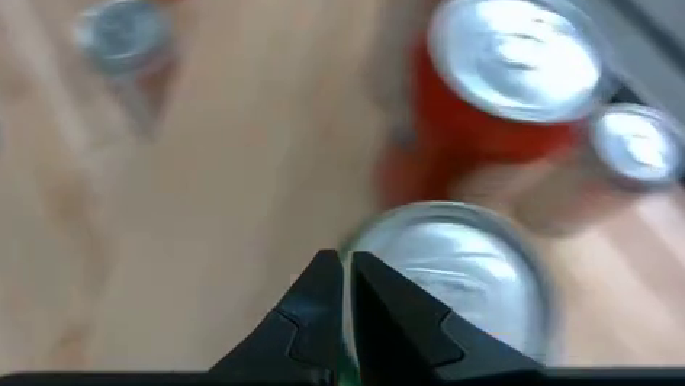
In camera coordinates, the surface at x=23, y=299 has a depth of thirty-six centimetres.
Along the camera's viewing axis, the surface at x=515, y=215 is forty-two centimetres out.
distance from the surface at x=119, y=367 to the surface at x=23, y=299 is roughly twenty-one centimetres
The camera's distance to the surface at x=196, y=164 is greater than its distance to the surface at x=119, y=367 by four centimetres.
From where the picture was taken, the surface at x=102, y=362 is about twenty-two centimetres away.
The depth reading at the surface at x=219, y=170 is twenty-six centimetres.
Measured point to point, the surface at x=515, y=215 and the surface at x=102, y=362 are thirty-three centimetres apart.
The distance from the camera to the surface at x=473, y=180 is seventeen centimetres.
